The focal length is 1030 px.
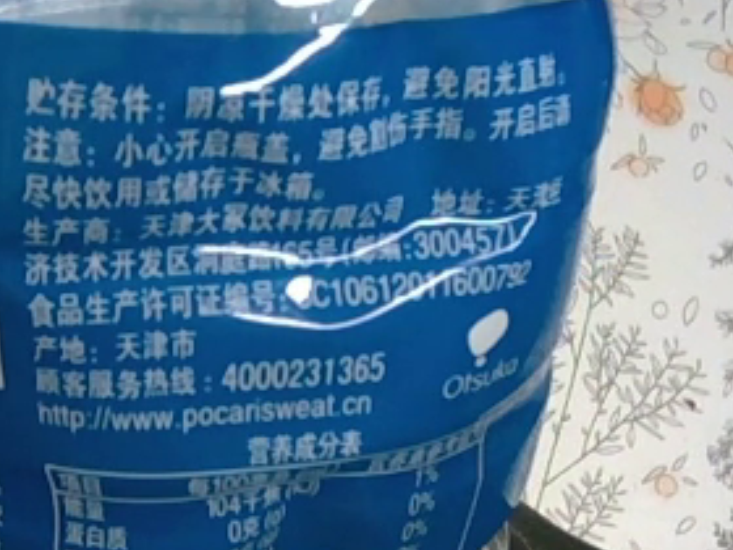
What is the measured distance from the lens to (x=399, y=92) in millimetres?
62

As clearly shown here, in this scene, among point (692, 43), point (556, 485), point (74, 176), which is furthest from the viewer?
point (692, 43)

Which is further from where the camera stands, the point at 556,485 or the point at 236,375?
the point at 556,485

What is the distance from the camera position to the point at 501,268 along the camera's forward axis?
0.228 ft

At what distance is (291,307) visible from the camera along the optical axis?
62 millimetres

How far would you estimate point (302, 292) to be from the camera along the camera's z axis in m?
0.063

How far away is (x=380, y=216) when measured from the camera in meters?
0.063

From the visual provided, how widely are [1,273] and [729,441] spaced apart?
0.351 metres

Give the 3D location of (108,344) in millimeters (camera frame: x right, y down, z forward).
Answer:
(-15, 4, 60)

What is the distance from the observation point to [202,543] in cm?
6.8

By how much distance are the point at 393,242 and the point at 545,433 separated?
12.00 inches

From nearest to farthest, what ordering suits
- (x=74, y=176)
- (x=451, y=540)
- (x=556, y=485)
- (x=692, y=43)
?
(x=74, y=176)
(x=451, y=540)
(x=556, y=485)
(x=692, y=43)

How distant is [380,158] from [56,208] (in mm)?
19

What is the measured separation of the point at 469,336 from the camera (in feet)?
0.227

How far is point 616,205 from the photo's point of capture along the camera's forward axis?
396mm

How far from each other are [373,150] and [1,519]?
1.40 inches

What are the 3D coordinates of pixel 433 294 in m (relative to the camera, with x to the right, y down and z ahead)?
(0.004, 0.001, 0.067)

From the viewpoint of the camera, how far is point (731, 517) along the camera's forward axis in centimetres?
36.3

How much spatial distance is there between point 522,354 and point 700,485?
0.313 m

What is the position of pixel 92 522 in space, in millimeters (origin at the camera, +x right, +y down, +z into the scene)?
(-18, 16, 66)

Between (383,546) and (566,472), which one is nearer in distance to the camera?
(383,546)

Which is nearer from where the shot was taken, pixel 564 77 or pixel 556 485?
pixel 564 77
